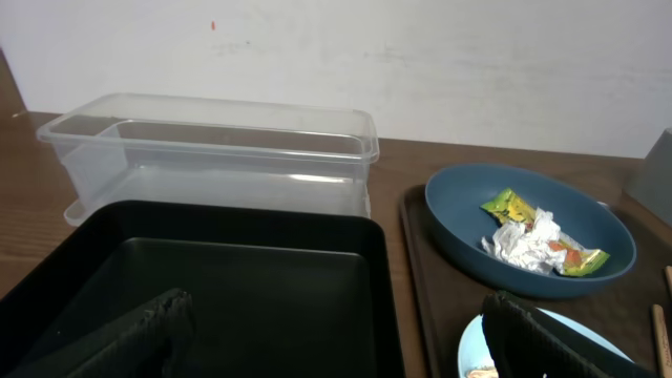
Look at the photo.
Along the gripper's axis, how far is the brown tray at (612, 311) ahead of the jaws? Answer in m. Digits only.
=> 0.157
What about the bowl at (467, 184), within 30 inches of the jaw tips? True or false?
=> True.
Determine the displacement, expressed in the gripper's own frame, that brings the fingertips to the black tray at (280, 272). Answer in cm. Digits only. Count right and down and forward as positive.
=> (-5.4, 13.9, 18.3)
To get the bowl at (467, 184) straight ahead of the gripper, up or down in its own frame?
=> down
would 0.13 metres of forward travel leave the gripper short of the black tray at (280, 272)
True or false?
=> True.
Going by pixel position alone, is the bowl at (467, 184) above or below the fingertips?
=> Above.
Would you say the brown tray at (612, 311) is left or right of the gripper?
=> right
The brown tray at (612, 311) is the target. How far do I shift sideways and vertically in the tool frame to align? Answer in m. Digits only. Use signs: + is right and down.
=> (0.249, 0.162)
